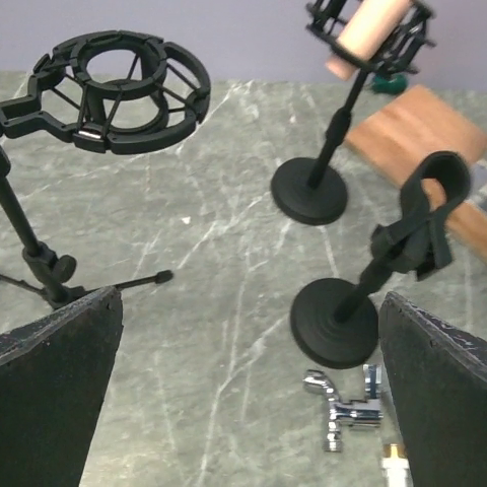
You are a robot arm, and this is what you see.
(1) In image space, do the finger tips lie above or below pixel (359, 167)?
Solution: The finger tips appear below pixel (359, 167) in the picture.
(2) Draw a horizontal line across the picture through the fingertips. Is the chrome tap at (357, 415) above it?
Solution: No.
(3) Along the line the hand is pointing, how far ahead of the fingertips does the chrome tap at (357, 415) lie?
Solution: 6.7 centimeters more.
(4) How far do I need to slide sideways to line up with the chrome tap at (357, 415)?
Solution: 9.6 centimeters right to line up with the chrome tap at (357, 415).
